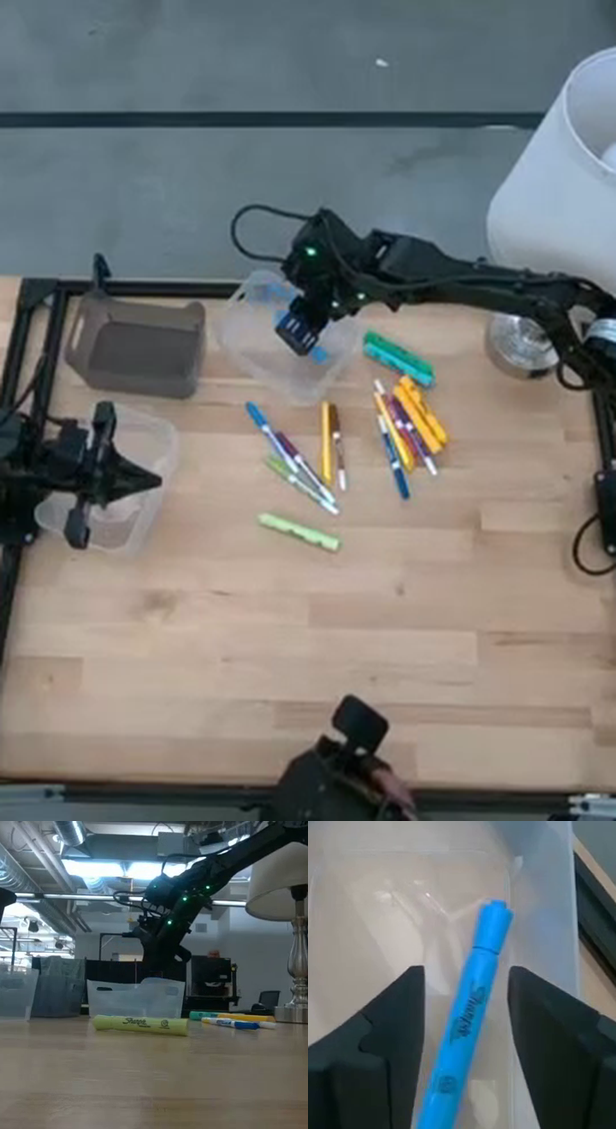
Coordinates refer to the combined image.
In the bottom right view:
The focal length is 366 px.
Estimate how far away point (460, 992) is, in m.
0.19
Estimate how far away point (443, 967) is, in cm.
20.9
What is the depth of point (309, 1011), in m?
0.21
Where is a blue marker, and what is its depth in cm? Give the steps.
Location: (473, 993)
Opposite edges: (450, 1013), (481, 1023)
Apparent span = sqrt((481 - 450)^2 + (1023 - 1013)^2) = 33 px
Actual span ≈ 1.6 cm
Depth = focal length * actual span / apparent span = 366 * 1.6 / 33 = 17.7 cm
